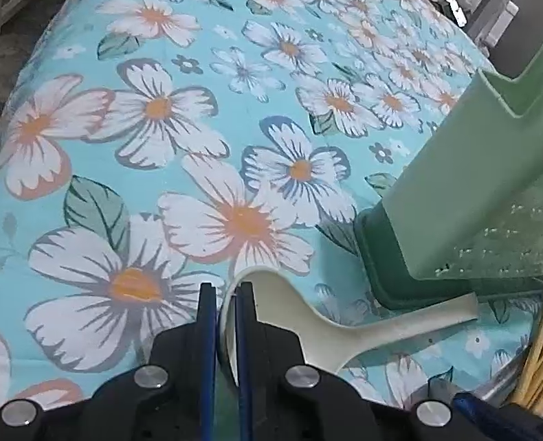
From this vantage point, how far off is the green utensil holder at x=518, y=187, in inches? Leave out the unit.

5.5

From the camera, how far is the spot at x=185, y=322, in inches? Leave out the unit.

5.7

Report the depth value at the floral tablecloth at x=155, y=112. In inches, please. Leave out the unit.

7.6

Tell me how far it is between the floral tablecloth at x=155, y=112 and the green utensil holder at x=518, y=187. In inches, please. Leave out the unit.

6.5

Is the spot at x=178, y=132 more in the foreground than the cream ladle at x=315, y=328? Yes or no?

no

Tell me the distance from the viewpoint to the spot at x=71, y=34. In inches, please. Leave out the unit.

8.6

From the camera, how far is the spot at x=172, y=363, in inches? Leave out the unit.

3.3

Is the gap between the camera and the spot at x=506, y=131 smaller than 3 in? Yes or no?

no

